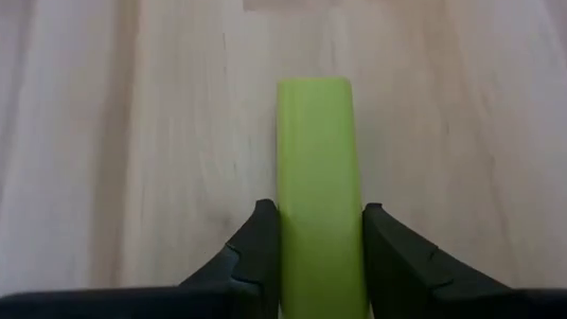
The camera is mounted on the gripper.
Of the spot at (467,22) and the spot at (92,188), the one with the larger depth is the spot at (467,22).
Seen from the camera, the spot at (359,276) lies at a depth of 0.09 m.
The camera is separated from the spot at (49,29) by 0.14 m.
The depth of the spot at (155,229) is 0.12 m.
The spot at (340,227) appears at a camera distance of 0.09 m.
